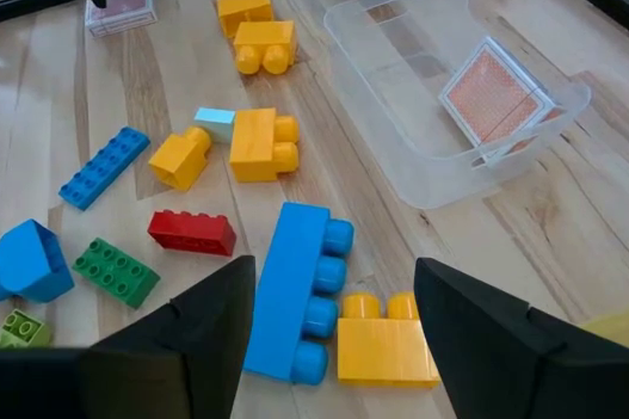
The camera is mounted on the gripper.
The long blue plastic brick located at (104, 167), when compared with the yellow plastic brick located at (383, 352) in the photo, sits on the left.
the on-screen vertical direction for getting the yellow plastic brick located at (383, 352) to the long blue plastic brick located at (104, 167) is up
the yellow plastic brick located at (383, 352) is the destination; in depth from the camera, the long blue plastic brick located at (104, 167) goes closer
